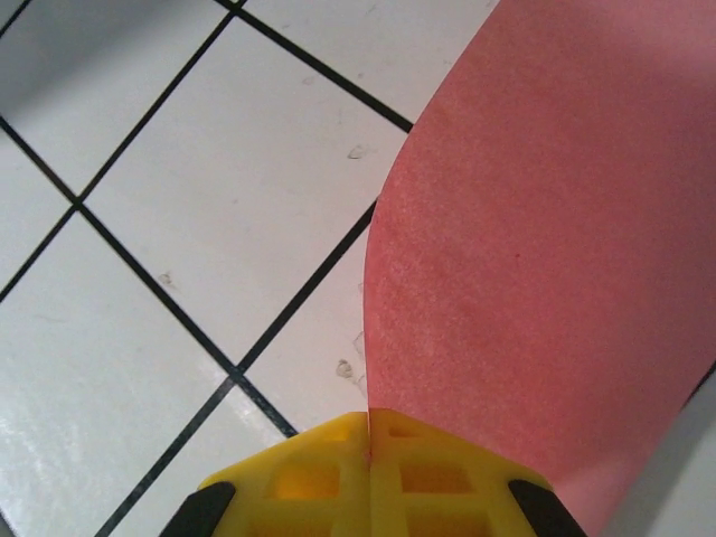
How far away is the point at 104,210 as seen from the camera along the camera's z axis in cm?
17.3

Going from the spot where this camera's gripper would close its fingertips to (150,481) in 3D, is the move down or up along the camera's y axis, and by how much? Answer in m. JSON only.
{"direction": "down", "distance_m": 0.036}

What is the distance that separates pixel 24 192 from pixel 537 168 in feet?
0.663

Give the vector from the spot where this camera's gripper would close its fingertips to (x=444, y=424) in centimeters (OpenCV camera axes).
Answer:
(2.2, 0.8, 3.0)

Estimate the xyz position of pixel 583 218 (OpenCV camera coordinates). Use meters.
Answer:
(0.062, -0.015, 0.121)

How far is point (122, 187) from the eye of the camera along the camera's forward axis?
0.567 ft

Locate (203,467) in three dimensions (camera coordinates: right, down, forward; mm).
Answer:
(-51, 64, 145)

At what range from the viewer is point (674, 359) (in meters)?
0.111

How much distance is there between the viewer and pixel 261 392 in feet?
0.474

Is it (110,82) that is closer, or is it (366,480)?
(366,480)

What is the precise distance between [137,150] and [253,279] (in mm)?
76

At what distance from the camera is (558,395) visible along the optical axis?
0.382 feet

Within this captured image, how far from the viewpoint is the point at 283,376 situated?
0.144 meters

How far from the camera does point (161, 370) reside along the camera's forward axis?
15.5 centimetres

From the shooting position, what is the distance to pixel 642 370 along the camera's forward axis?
11.2cm

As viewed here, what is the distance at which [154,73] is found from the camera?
179 millimetres

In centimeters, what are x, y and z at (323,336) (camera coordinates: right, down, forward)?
(-1.1, 2.0, 14.3)

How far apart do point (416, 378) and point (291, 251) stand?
5.9cm

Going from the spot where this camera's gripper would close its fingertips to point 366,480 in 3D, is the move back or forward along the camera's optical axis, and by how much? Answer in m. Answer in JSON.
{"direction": "back", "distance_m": 0.029}

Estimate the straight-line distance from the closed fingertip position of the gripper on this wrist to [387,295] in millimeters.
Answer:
49

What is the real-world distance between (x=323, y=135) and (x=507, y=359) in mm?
95

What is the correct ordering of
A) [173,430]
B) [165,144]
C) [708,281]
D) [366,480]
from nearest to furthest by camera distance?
[366,480]
[708,281]
[173,430]
[165,144]

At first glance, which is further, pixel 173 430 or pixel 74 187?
pixel 74 187

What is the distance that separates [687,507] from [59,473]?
19.8cm

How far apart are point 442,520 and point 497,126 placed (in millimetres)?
111

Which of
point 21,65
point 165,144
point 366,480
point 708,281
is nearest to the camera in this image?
point 366,480

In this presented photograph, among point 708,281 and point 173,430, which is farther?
point 173,430
